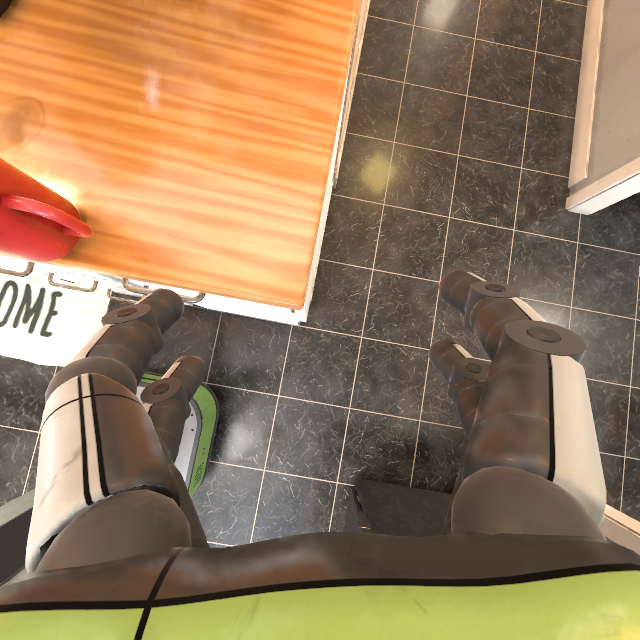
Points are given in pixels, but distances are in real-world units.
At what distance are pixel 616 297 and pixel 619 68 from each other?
97.8 centimetres

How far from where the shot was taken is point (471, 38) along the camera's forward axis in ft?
4.501

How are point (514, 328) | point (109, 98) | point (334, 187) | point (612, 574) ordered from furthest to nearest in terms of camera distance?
point (334, 187) > point (109, 98) > point (514, 328) > point (612, 574)

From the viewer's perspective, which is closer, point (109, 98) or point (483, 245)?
point (109, 98)

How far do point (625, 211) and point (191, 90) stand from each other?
191.1 cm

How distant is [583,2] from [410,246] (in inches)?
62.45

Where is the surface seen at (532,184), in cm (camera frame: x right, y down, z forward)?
(100.7, -64.2, 132.1)

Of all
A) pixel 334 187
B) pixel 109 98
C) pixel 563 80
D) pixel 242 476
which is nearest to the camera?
pixel 109 98

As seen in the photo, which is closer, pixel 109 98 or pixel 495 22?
pixel 109 98

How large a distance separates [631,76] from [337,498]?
210.2 centimetres

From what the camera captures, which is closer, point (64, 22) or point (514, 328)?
point (514, 328)

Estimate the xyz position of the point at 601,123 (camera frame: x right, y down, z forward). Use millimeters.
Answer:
(1237, -863, 1224)

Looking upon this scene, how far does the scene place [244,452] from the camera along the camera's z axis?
116.5cm

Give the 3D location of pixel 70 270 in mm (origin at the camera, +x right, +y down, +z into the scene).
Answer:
(-549, -109, 613)

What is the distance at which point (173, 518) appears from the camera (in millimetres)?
43

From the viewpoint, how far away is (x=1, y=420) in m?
1.136

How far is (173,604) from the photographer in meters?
0.027

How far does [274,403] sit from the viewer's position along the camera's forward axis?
118.7 centimetres

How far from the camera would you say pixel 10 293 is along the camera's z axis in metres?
1.174

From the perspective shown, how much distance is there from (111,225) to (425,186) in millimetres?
1328

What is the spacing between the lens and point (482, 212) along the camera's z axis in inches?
51.12

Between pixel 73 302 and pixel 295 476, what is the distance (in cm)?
119.2

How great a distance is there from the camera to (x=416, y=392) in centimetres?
121.6
